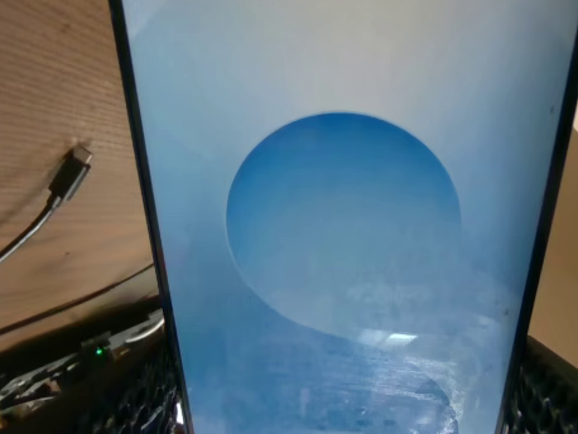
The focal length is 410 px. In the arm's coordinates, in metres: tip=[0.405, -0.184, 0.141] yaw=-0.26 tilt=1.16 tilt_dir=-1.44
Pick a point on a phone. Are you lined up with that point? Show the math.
Phone: at (351, 109)
Spot straight below the gripper: (343, 356)
Error right in the picture ≈ 0.032 m
Error up in the picture ≈ 0.032 m
Picture right, in the arm's axes = (cos(yaw), sin(yaw)) = (cos(-0.26), sin(-0.26)) = (0.966, -0.257)
Picture up, in the arm's axes = (-sin(yaw), cos(yaw)) = (0.257, 0.966)
Move = error right × picture right + error up × picture up = 0.032 × (0.966, -0.257) + 0.032 × (0.257, 0.966) = (0.039, 0.023) m
New position = tip + move = (0.405, -0.184) + (0.039, 0.023) = (0.444, -0.161) m
Distance to move = √(0.039² + 0.023²) = 0.045 m
Lined up (within 0.02 m)? 0.045 ≥ 0.02, so no
